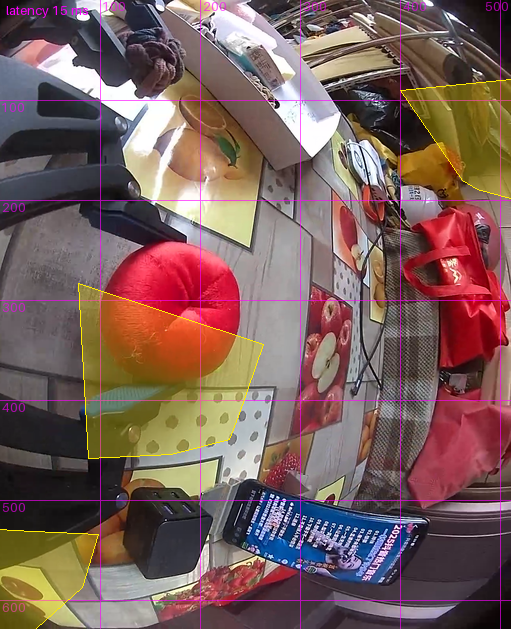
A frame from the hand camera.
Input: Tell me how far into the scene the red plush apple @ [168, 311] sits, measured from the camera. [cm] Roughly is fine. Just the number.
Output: 9
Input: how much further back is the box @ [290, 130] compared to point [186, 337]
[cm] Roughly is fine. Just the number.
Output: 7
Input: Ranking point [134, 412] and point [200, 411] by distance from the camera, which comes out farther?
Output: point [200, 411]
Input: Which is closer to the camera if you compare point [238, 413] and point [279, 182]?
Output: point [238, 413]
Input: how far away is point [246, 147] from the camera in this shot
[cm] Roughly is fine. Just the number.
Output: 18
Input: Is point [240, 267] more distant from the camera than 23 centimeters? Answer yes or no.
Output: no
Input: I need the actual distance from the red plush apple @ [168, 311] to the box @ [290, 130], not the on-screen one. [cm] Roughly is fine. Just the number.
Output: 18
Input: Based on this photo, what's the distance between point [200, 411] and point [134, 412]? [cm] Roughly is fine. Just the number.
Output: 8
